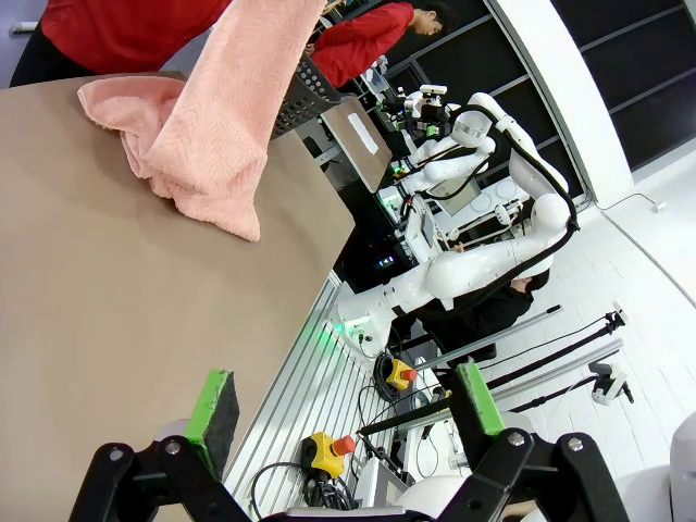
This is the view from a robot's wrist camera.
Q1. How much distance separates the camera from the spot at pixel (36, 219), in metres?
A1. Roughly 0.355 metres from the viewpoint.

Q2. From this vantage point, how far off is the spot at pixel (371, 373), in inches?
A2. About 46.3 inches.

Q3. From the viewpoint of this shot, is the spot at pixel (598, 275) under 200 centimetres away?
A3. no

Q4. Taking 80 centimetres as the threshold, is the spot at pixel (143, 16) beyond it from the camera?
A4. no

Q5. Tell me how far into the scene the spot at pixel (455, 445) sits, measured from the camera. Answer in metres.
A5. Somewhere near 1.350 metres.

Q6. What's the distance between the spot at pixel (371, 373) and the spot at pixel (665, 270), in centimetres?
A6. Somewhere around 340.9 centimetres.

